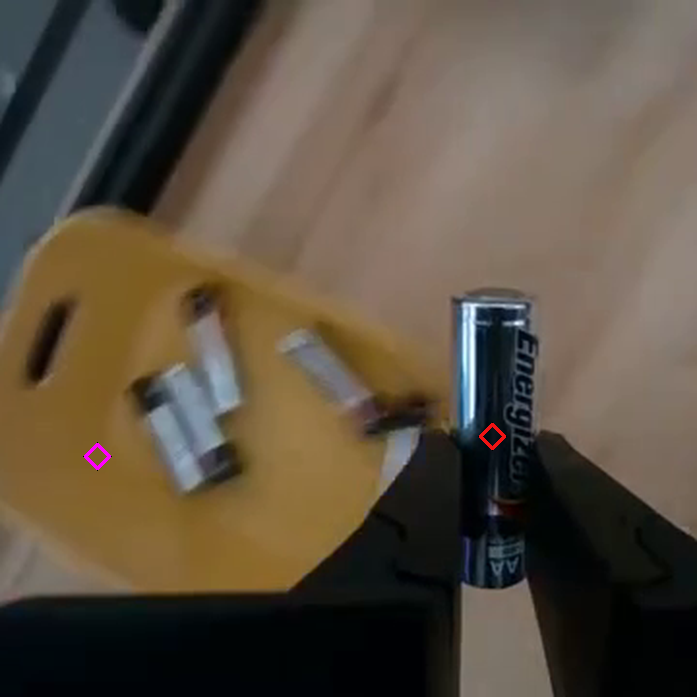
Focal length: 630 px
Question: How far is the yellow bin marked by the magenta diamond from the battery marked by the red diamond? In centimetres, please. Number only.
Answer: 20.4

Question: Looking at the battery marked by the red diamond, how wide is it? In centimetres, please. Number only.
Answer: 1.2

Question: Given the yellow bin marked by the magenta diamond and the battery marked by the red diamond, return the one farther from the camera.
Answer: yellow bin

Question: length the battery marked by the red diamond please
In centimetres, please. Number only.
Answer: 4.6

